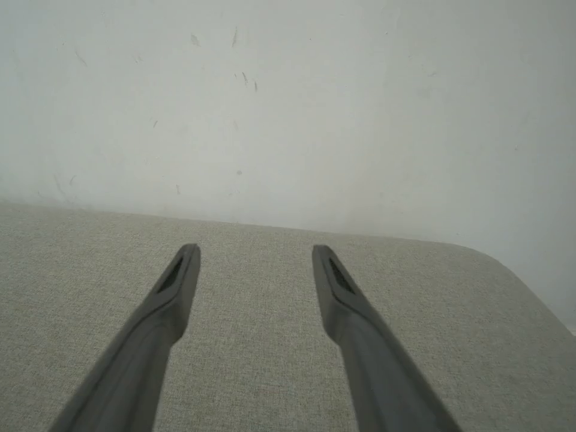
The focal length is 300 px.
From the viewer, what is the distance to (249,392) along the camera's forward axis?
22.7cm

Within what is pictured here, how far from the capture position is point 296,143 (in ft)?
1.56

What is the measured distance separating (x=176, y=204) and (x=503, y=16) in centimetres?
55.9

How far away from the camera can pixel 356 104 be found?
0.44 meters

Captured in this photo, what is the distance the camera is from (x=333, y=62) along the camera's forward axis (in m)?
0.41

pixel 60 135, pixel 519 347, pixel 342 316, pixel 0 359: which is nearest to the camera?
pixel 342 316

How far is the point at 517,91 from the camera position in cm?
43.4

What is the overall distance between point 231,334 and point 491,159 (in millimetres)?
471

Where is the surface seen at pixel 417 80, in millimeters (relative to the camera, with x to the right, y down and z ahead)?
(180, -189, 427)

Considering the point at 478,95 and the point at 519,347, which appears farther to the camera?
the point at 478,95

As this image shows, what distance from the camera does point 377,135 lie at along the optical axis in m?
0.47

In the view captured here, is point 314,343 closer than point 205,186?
Yes

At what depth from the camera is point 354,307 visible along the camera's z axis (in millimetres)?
78

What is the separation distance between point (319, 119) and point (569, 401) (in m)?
0.41

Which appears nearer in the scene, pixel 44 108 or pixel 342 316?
pixel 342 316

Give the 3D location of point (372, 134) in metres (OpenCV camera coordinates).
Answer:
(0.128, -0.125, 0.469)

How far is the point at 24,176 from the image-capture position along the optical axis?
1.704ft

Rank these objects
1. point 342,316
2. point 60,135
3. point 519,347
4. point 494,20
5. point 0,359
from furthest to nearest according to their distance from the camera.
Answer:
point 60,135, point 494,20, point 519,347, point 0,359, point 342,316

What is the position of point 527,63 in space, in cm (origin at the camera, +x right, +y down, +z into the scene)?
(32.1, -20.5, 41.6)

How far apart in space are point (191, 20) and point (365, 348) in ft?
1.50

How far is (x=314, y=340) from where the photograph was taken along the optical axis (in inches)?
10.81

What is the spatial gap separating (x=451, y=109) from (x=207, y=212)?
0.43 metres

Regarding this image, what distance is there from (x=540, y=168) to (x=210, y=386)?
567mm
